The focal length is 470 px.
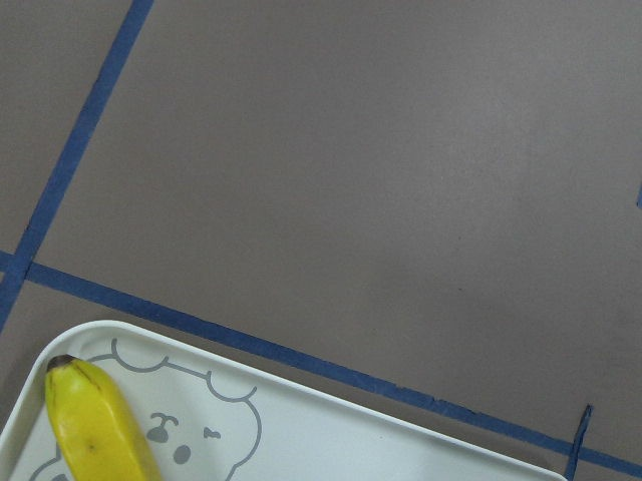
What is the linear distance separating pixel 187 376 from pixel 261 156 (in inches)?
5.40

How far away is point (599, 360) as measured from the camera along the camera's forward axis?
36.9 centimetres

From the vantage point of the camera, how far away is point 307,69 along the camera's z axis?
0.299 meters

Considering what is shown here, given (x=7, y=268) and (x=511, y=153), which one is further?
(x=511, y=153)

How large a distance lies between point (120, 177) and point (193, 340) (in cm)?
10.1

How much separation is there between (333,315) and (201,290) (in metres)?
0.084

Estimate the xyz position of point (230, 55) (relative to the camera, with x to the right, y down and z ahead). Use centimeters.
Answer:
(-5.5, -11.4, 28.3)

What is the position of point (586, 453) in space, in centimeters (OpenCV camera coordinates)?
(20.7, 16.4, 36.2)

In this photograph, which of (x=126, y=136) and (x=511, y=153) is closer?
(x=126, y=136)

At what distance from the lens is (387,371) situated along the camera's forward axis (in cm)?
31.0

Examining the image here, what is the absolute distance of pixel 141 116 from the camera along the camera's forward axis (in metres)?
0.266

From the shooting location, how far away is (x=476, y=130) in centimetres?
33.9

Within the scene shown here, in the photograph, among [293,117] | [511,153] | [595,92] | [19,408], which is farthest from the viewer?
[595,92]

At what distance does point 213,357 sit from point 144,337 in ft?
0.126

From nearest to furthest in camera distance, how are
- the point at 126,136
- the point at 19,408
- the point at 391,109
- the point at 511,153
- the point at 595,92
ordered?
1. the point at 19,408
2. the point at 126,136
3. the point at 391,109
4. the point at 511,153
5. the point at 595,92

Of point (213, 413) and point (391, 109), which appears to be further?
point (391, 109)

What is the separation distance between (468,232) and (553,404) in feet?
0.488

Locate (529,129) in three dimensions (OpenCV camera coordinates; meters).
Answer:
(0.158, -0.086, 0.354)

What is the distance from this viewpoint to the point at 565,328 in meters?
0.359

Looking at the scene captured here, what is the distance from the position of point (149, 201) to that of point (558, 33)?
1.095 ft

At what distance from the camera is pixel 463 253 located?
332mm

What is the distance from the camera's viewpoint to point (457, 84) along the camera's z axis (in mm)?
335

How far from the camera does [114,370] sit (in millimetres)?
255
